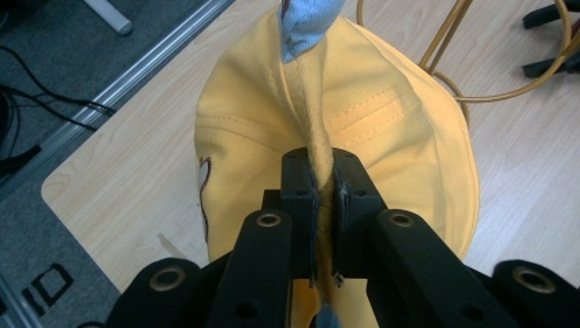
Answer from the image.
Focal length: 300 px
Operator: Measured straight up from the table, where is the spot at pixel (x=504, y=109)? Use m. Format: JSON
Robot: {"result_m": 0.000}
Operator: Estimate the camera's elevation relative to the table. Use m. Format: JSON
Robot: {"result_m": 0.381}
